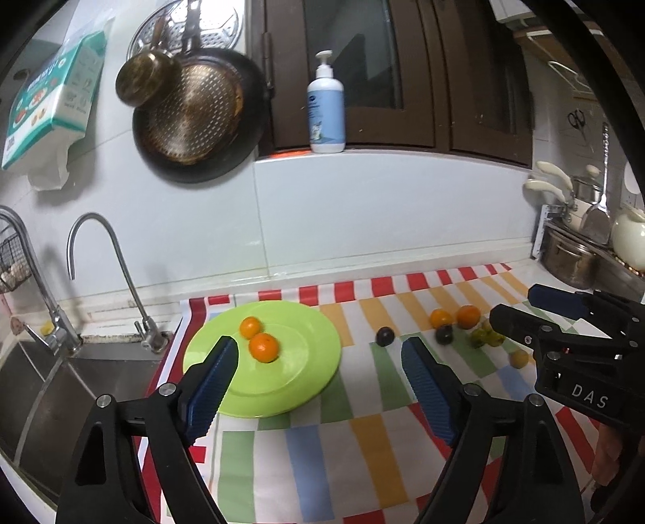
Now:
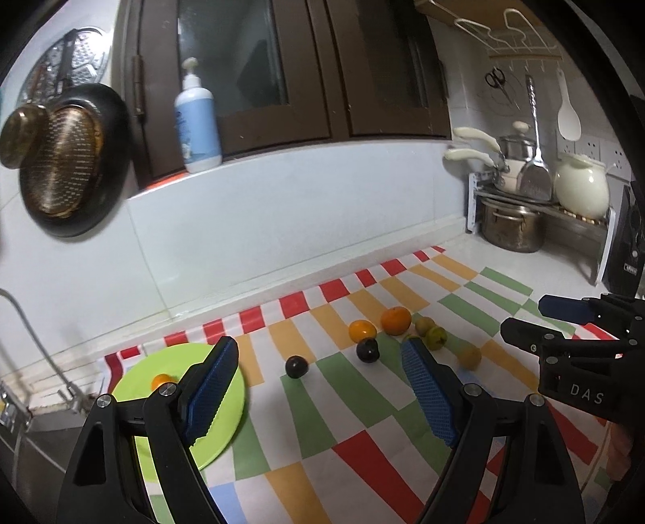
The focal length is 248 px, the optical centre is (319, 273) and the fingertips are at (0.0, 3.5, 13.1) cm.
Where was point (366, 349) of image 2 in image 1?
[444, 333]
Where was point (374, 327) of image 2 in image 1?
[452, 317]
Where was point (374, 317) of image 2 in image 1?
[450, 310]
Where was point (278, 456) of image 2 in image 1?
[361, 407]
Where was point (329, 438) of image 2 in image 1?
[406, 398]
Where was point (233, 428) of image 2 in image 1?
[329, 377]
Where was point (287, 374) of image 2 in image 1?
[376, 341]
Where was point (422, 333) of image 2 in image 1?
[487, 331]
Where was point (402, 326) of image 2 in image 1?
[472, 322]
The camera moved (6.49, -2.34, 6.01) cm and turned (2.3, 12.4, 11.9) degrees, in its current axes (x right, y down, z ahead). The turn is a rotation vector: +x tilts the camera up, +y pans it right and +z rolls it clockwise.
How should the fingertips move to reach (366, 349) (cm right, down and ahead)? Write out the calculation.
Match in image 1: (444, 333)
Lens distortion: large, but it mostly cancels out here
Corrected for the turn = (444, 333) rotated by (-2.3, -12.4, -11.9) degrees = (393, 318)
Disparity in y = 318 − 349 = -31 px
Pixels from centre = 318 − 273 = 45 px
Depth = (focal length × move down − pixels from centre × move ahead) ÷ disparity = (248 × (-2.34) − 45 × 6.01) ÷ (-31) = (-580.32 − 270.45) ÷ (-31) = -850.77 ÷ (-31) = 27.4 cm
Right of the camera ≈ 5.4 cm
Down from the camera ≈ 8.7 cm
From the fingertips = (right, down, depth) − fingertips = (5.4, 8.7, 27.4) − (0.0, 3.5, 13.1) = (5.4, 5.2, 14.3) cm
Between the fingers? no
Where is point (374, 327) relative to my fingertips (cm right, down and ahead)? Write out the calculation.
Match in image 1: (452, 317)
Lens distortion: large, but it mostly cancels out here
Corrected for the turn = (452, 317) rotated by (-2.3, -12.4, -11.9) degrees = (396, 302)
Disparity in y = 302 − 327 = -25 px
Pixels from centre = 302 − 273 = 29 px
Depth = (focal length × move down − pixels from centre × move ahead) ÷ disparity = (248 × (-2.34) − 29 × 6.01) ÷ (-25) = (-580.32 − 174.29) ÷ (-25) = -754.61 ÷ (-25) = 30.2 cm
Right of the camera ≈ 6.9 cm
Down from the camera ≈ 6.8 cm
From the fingertips = (right, down, depth) − fingertips = (6.9, 6.8, 30.2) − (0.0, 3.5, 13.1) = (6.9, 3.3, 17.1) cm
Between the fingers? no
